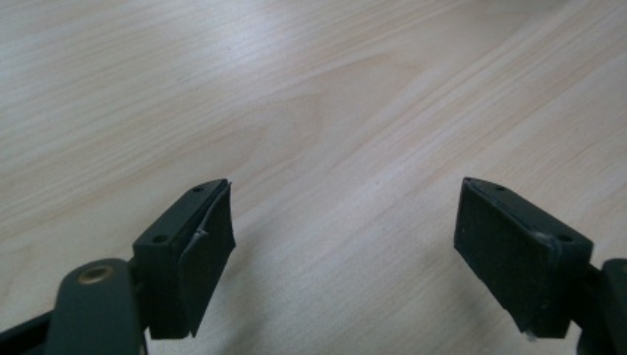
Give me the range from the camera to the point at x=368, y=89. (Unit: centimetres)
15.2 cm

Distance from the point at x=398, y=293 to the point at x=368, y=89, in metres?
0.092 m

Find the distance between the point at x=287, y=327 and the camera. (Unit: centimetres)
10.3 cm

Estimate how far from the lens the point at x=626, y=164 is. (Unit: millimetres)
132 mm

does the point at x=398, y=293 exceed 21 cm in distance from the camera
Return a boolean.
false

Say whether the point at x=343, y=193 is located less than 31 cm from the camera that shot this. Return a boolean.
true

